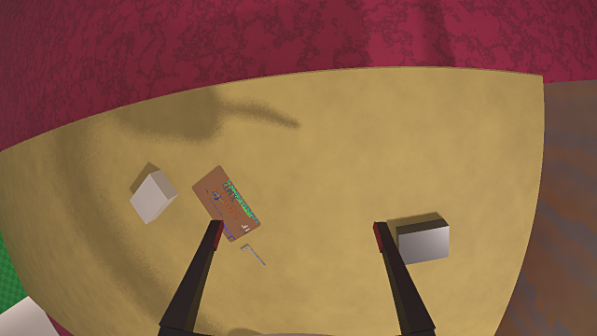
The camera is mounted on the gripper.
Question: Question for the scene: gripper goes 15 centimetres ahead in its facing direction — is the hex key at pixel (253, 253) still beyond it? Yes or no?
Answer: No.

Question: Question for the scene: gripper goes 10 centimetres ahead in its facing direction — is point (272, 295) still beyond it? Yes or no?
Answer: No.

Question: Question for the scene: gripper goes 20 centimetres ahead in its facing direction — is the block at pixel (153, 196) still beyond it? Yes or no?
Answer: No.

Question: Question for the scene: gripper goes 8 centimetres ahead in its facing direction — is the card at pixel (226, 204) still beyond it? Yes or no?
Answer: Yes.

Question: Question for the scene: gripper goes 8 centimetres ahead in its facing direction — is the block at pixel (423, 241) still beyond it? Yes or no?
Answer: No.

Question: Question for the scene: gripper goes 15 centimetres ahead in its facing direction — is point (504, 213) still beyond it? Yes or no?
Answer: No.

